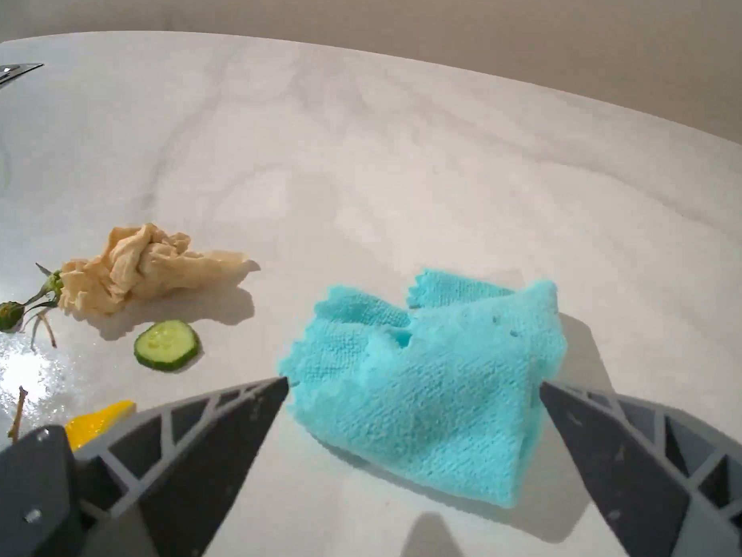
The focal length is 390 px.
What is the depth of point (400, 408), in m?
0.14
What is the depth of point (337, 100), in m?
0.46
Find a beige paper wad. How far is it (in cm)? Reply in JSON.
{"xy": [146, 266], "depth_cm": 18.3}
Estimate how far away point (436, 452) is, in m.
0.14
